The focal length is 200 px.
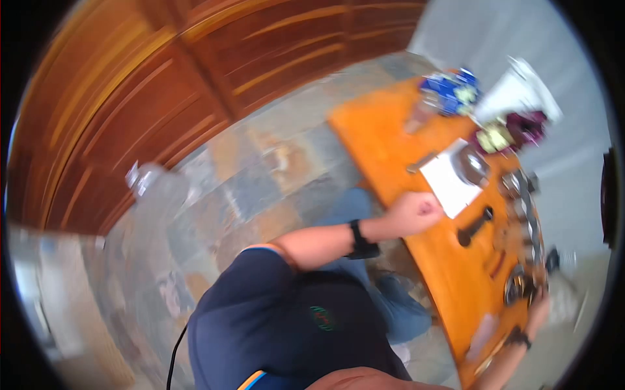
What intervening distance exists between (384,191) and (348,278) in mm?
249

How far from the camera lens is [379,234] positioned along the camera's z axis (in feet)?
1.146

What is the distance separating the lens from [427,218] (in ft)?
1.084

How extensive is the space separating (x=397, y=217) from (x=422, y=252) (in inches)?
5.02

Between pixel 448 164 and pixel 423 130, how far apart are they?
103 millimetres

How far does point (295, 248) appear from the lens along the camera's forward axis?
36.7 centimetres

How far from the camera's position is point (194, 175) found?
115.1 centimetres

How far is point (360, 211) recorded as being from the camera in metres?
0.837

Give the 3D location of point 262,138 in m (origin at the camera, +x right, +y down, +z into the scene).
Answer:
(-0.308, -0.373, 1.206)

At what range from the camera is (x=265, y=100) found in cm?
122.0

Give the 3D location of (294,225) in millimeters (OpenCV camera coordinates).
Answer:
(-98, 156, 1130)

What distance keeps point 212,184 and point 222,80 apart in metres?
0.650

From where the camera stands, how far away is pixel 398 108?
0.434 metres

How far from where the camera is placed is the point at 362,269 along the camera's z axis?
1.860 ft

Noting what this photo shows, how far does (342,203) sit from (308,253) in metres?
0.560

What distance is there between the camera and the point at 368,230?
35.4 cm

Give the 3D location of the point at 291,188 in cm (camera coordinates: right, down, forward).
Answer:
(-11.7, -5.6, 117.8)

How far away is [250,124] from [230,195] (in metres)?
0.474
